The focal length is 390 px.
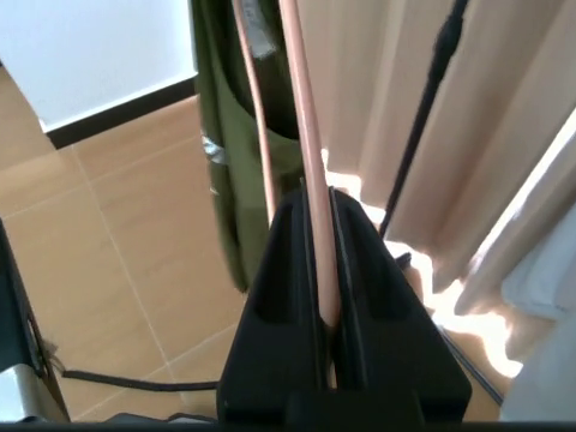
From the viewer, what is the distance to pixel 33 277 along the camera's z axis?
125.7cm

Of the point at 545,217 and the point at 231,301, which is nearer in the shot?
the point at 545,217

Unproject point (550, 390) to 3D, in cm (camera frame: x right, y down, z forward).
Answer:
(31.2, 20.8, 45.4)

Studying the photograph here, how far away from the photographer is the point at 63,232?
135.6 centimetres

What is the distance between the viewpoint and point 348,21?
0.871 meters

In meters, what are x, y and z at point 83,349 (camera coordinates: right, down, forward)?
(-0.588, 0.385, 1.111)

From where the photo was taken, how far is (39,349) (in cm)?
37.1

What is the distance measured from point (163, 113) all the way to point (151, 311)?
0.909 meters

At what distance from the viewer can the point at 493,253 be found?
2.923 ft

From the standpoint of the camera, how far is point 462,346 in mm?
1038

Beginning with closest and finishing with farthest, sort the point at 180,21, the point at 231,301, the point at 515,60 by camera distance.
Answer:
the point at 515,60 < the point at 231,301 < the point at 180,21

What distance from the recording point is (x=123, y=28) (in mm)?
1516

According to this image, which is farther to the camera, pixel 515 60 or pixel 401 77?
pixel 401 77

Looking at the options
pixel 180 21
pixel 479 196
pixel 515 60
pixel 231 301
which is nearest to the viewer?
pixel 515 60

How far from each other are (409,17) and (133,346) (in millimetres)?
1080

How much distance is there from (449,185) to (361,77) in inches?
13.56

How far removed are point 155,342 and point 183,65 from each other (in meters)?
1.259

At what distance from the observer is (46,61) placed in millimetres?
1416

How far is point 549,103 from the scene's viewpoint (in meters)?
0.620

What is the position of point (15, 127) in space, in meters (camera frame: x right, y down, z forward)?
(-1.195, -0.387, 1.693)

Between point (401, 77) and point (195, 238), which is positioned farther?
point (195, 238)

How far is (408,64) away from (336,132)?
0.373 m

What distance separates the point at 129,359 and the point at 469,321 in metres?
0.961
